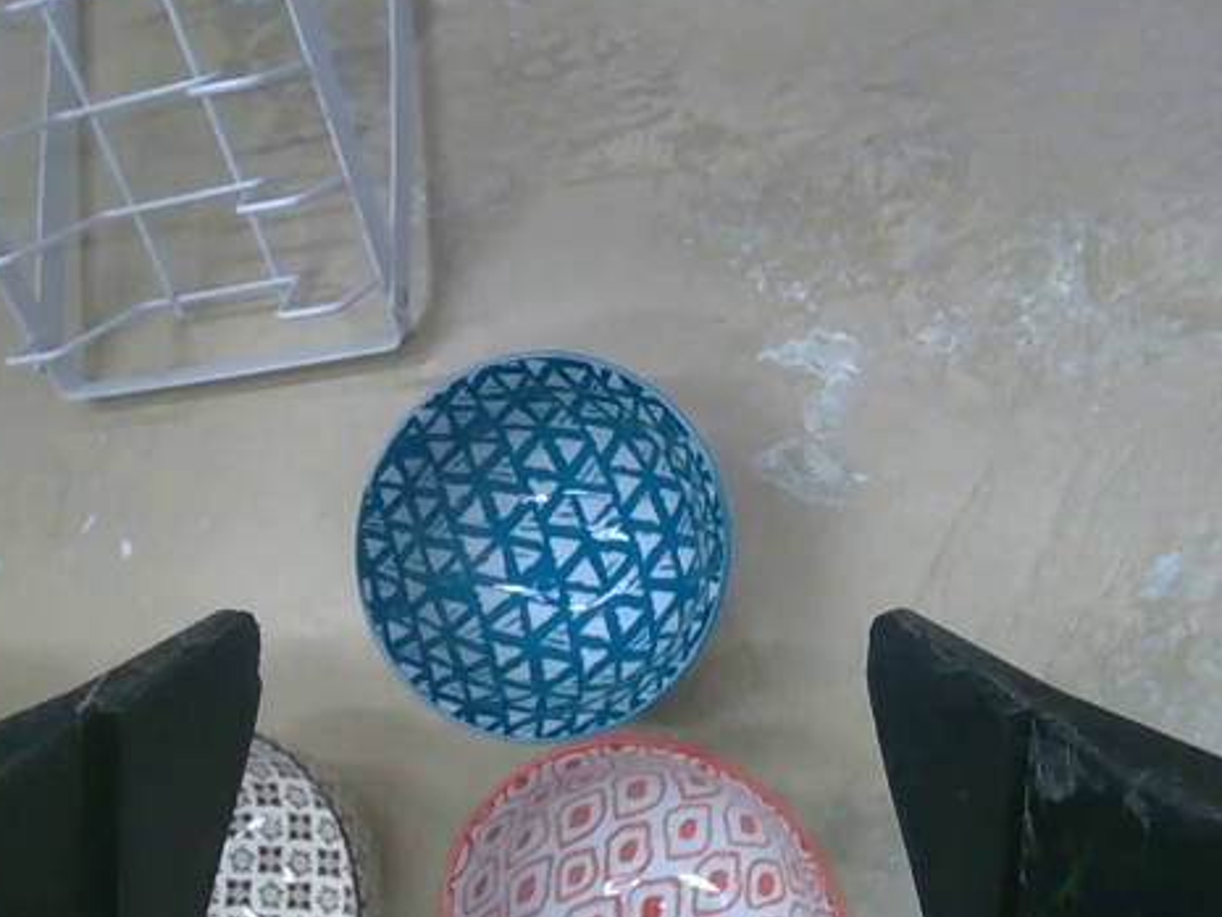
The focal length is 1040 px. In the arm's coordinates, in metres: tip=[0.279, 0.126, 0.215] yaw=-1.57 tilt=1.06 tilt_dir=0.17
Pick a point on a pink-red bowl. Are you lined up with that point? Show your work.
Pink-red bowl: at (642, 913)
Spot straight below the gripper: (750, 655)
Gap right in the image ≈ -0.036 m
Gap up in the image ≈ -0.083 m
Image right, in the arm's axes = (cos(yaw), sin(yaw)) = (cos(-1.57), sin(-1.57)) = (0.001, -1.000)
Image up, in the arm's axes = (-sin(yaw), cos(yaw)) = (1.000, 0.001)
Move = gap right × image right + gap up × image up = -0.036 × (0.001, -1.000) + (-0.083) × (1.000, 0.001) = (-0.083, 0.036) m
New position = tip + move = (0.279, 0.126) + (-0.083, 0.036) = (0.196, 0.162) m
Distance to move = √((-0.083)² + 0.036²) = 0.090 m
Lined up (within 0.02 m)? 0.090 ≥ 0.02, so no
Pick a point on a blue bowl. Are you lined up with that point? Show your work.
Blue bowl: at (542, 550)
Spot straight below the gripper: (750, 655)
Gap right in the image ≈ -0.068 m
Gap up in the image ≈ 0.037 m
Image right, in the arm's axes = (cos(yaw), sin(yaw)) = (cos(-1.57), sin(-1.57)) = (0.001, -1.000)
Image up, in the arm's axes = (-sin(yaw), cos(yaw)) = (1.000, 0.001)
Move = gap right × image right + gap up × image up = -0.068 × (0.001, -1.000) + 0.037 × (1.000, 0.001) = (0.037, 0.068) m
New position = tip + move = (0.279, 0.126) + (0.037, 0.068) = (0.316, 0.194) m
Distance to move = √(0.037² + 0.068²) = 0.077 m
Lined up (within 0.02 m)? 0.077 ≥ 0.02, so no
